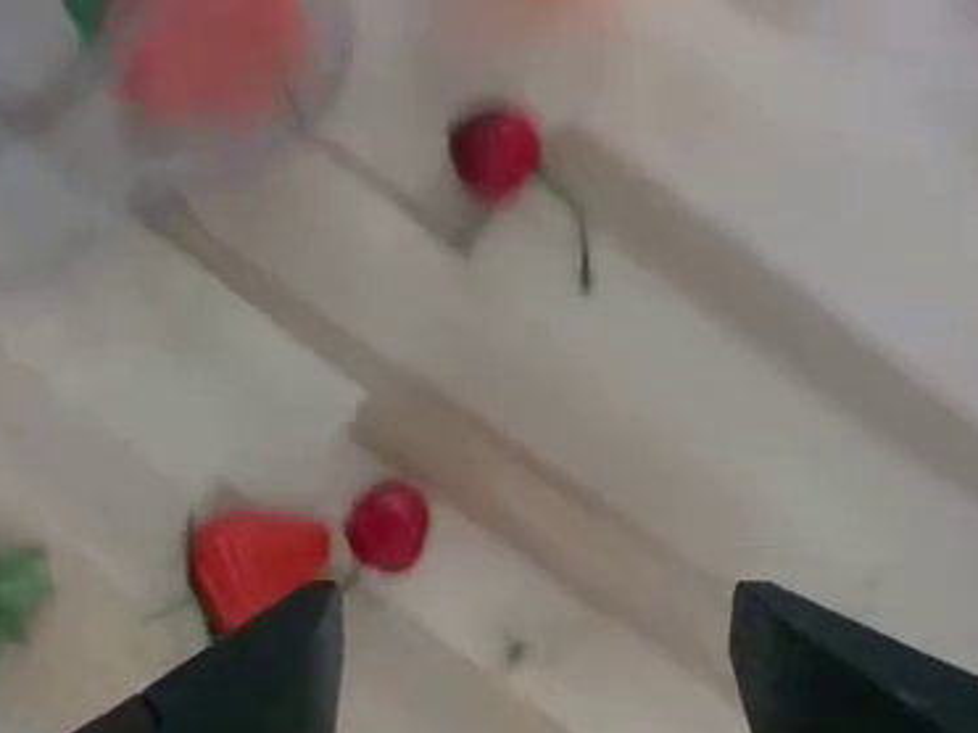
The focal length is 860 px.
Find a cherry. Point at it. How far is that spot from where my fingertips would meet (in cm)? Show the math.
Where the fingertips would meet: at (565, 621), depth ≈ 10.9 cm
Cherry: at (386, 523), depth ≈ 22.0 cm
Forward = object depth - fingertip depth = 22.0 - 10.9 = 11.1 cm
Right of the fingertips ≈ -3.5 cm
Down from the fingertips ≈ -0.6 cm
Straight-line distance = √(forward² + right² + down²) = √(11.1² + (-3.5)² + (-0.6)²) = 11.7 cm
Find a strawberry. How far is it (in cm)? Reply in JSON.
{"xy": [259, 560], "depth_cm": 21.9}
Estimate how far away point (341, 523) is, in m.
0.23
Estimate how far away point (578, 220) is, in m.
0.22
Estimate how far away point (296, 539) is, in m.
0.23
